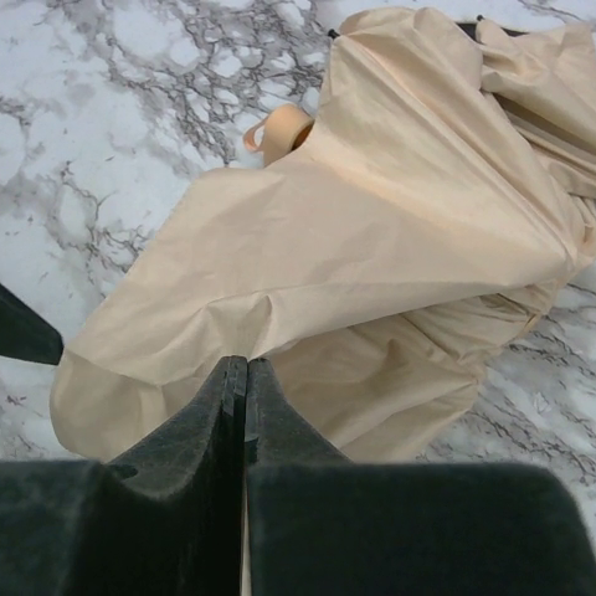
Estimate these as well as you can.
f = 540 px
Q: With the peach knob as the goal, is the required motion of the fabric @ 409,211 to the left or to the right in the image?
A) left B) right
A: A
Q: to bring the fabric @ 409,211 to the peach knob, closer to camera or farther from camera?
A) closer B) farther
A: B
